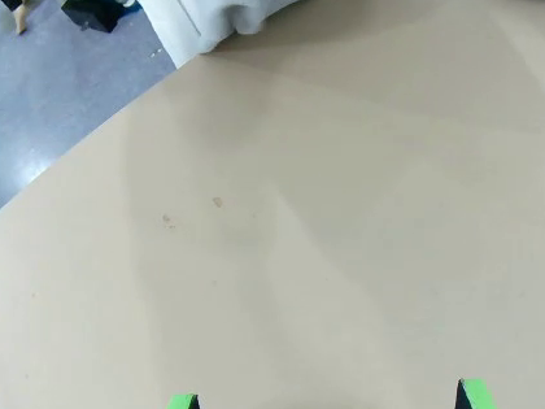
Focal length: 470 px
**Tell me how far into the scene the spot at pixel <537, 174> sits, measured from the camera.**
40.6cm

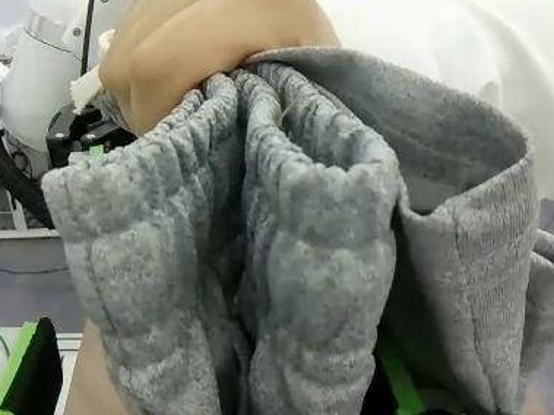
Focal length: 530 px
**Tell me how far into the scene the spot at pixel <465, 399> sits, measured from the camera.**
10.7cm

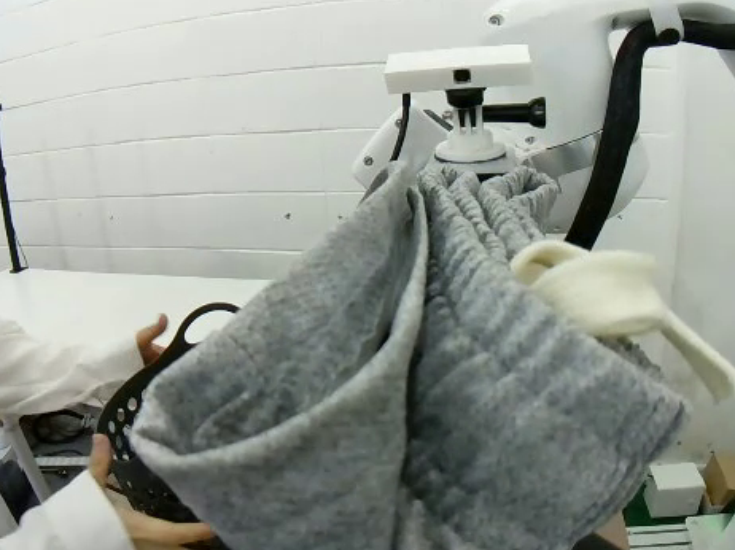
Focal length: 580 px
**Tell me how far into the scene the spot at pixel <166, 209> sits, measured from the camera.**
185.7cm

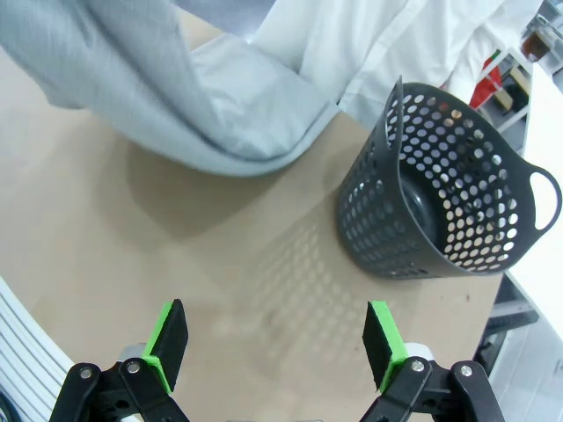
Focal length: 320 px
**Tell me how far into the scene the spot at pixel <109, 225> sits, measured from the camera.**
40.1cm

